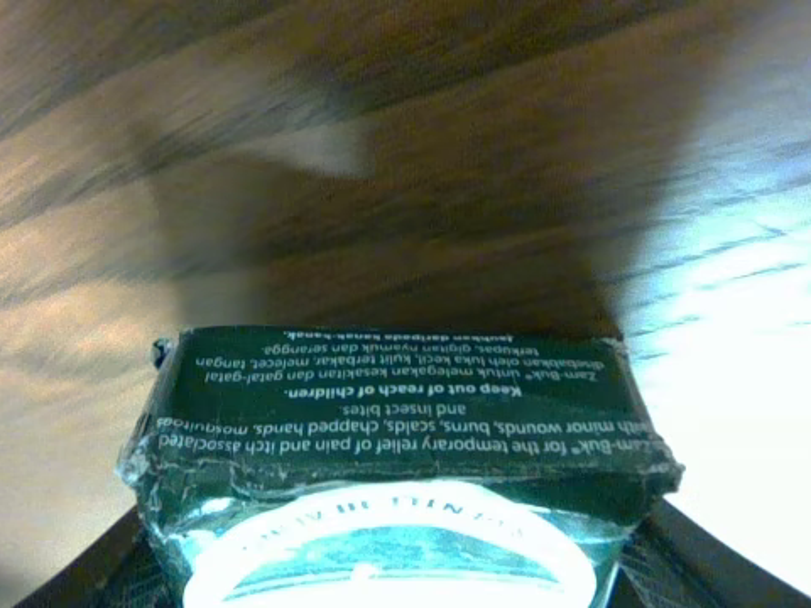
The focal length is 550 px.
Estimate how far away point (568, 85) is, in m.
0.056
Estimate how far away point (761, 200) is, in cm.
6.0
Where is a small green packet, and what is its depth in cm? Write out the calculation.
Location: (372, 465)
Endpoints: (119, 465), (681, 468)
Span in the image = √((681 - 119)² + (468 - 465)²) = 562 px
True span ≈ 6.4 cm
Distance = focal length × true span / span in the image = 550 × 6.4 / 562 = 6.3 cm
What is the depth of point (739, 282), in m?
0.068
